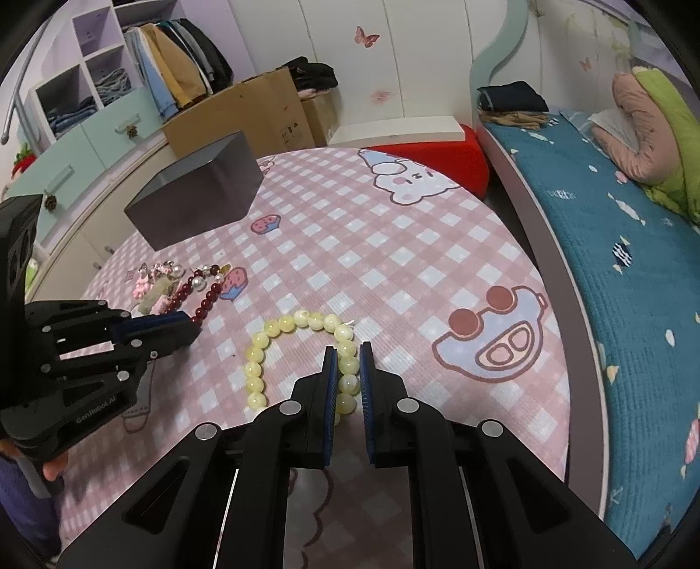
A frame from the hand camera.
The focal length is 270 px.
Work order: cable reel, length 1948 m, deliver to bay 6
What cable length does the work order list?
1948 m

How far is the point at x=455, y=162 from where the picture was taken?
1056 mm

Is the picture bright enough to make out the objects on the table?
Yes, the room is lit well enough to see them clearly.

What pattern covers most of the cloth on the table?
Pink and white checks

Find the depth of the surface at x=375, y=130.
1154 mm

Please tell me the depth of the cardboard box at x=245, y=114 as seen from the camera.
677 mm

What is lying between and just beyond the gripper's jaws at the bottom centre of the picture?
It is a bracelet-like string of pale yellow-green beads.

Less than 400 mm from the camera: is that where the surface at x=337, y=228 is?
yes

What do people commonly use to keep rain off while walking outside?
An umbrella

